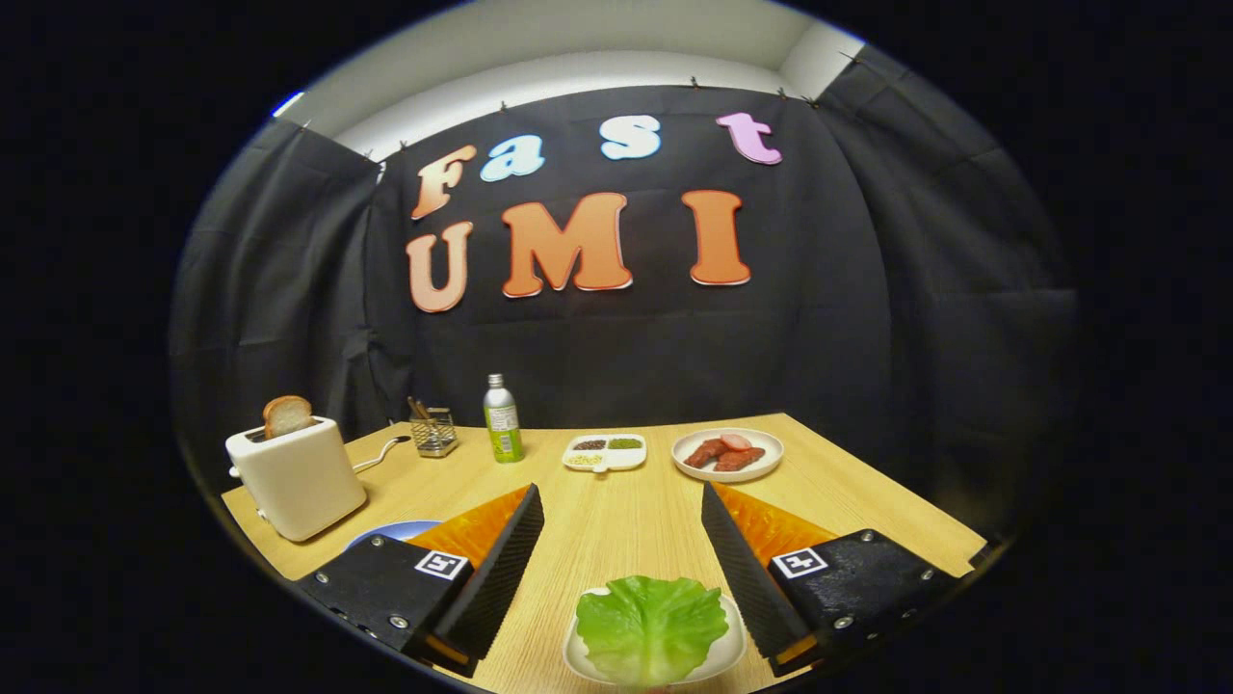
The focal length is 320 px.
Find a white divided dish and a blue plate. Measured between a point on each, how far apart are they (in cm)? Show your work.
White divided dish: pixel (605, 451), depth ≈ 60.5 cm
Blue plate: pixel (400, 530), depth ≈ 27.9 cm
Difference in the image plane ≈ 27.0 cm
Depth difference = 60.5 - 27.9 = 32.6 cm
Distance = √(difference in the image plane² + depth difference²) = √(27.0² + 32.6²) = 42.3 cm
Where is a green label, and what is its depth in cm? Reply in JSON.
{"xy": [502, 419], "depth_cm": 57.4}
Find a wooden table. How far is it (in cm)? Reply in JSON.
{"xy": [616, 525], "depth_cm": 37.0}
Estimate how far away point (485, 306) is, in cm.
88.6
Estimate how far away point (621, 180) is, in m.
0.761
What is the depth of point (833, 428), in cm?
76.5
